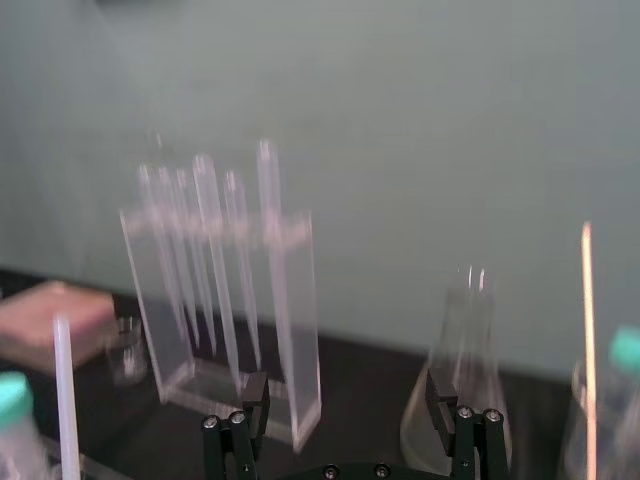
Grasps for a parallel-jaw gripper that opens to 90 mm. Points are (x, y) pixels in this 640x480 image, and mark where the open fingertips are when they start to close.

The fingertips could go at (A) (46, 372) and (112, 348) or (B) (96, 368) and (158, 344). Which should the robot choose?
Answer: B

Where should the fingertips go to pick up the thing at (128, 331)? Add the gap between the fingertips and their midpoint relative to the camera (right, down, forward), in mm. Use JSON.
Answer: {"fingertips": [[98, 366], [156, 346]], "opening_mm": 58, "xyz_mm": [-212, 120, 424]}

